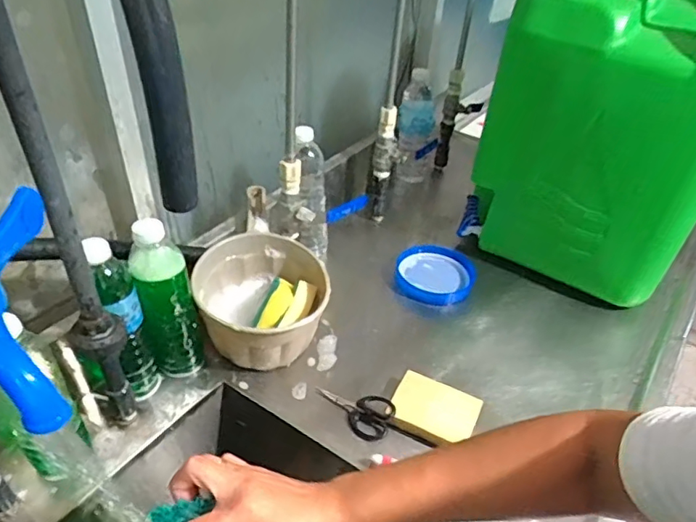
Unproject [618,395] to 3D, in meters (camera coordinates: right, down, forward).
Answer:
(0.363, 0.181, 0.706)

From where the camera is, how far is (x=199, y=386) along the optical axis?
2.207 feet

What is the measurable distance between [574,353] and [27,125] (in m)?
0.707

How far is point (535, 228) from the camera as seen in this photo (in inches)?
32.65

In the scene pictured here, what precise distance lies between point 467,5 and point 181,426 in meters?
0.915

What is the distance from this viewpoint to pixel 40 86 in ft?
2.107

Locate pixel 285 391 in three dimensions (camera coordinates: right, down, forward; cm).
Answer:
(-7.9, 16.8, 67.4)

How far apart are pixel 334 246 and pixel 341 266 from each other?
0.177ft

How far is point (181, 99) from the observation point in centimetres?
27.5

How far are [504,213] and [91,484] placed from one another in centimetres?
67.5

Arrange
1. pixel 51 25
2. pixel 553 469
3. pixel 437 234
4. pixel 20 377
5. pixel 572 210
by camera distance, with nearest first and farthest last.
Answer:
pixel 20 377 < pixel 553 469 < pixel 51 25 < pixel 572 210 < pixel 437 234

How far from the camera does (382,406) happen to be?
63.5 cm

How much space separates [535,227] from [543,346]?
18.1 cm

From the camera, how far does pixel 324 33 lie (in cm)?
131.9

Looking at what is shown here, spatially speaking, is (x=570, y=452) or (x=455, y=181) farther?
(x=455, y=181)

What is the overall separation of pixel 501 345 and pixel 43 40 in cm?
67.0

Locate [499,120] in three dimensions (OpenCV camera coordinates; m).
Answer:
(0.208, -0.186, 0.772)

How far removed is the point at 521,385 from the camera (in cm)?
71.1

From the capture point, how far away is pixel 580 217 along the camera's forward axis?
2.589ft

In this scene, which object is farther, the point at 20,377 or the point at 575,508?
the point at 575,508

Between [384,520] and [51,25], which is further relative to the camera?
[51,25]

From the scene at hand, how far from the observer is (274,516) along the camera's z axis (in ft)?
1.264

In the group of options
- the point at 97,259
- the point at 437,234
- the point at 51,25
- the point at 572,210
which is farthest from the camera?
the point at 437,234
